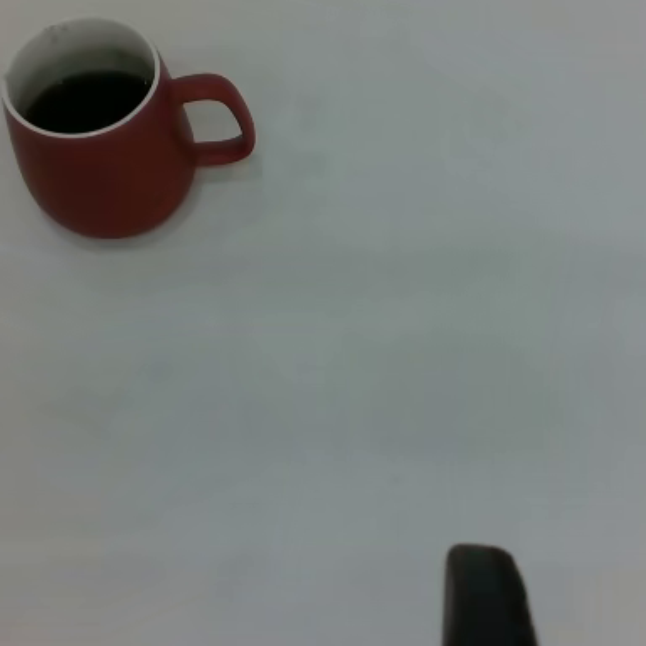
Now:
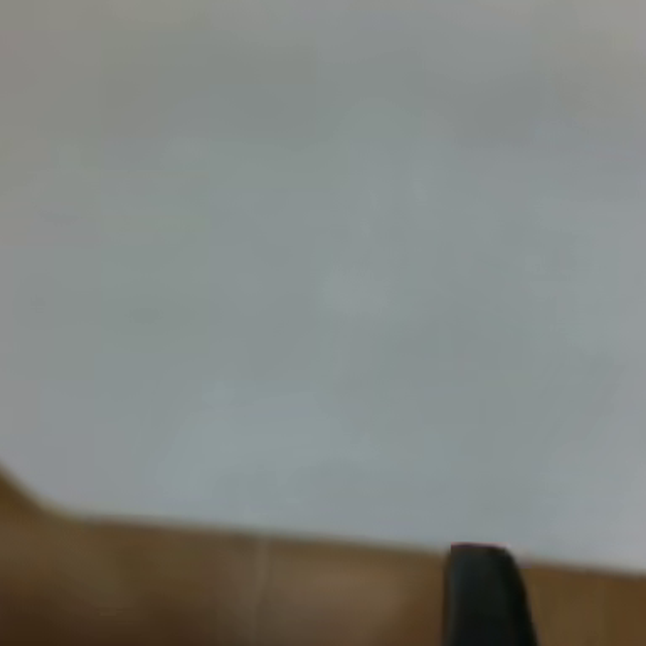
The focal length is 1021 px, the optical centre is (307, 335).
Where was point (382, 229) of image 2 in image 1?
[312, 463]
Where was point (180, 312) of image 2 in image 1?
[124, 561]
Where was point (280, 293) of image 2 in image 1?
[220, 532]
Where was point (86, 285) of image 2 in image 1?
[31, 545]
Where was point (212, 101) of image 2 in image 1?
[146, 365]
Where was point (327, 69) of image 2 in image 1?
[247, 329]
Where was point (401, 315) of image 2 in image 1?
[338, 541]
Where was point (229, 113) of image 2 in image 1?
[162, 374]
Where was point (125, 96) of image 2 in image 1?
[65, 369]
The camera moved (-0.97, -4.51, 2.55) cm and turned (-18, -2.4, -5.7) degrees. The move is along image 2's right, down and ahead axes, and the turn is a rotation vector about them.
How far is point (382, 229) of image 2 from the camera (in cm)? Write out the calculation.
In image 1: (312, 463)
Lens distortion: small
Corrected for the turn = (312, 463) rotated by (18, 2.4, 5.7) degrees = (359, 142)
Disparity in y = 142 - 229 = -87 px
Pixels from centre = 142 - 335 = -193 px
Depth = (focal length × move down - pixels from centre × move ahead) / disparity = (1021 × (-4.51) - (-193) × 2.55) / (-87) = (-4604.71 - (-492.15)) / (-87) = -4112.56 / (-87) = 47.3 cm
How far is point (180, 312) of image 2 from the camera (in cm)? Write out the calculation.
In image 1: (124, 561)
Lens distortion: small
Corrected for the turn = (124, 561) rotated by (18, 2.4, 5.7) degrees = (166, 220)
Disparity in y = 220 - 312 = -92 px
Pixels from centre = 220 - 335 = -115 px
Depth = (focal length × move down - pixels from centre × move ahead) / disparity = (1021 × (-4.51) - (-115) × 2.55) / (-92) = (-4604.71 - (-293.25)) / (-92) = -4311.46 / (-92) = 46.9 cm
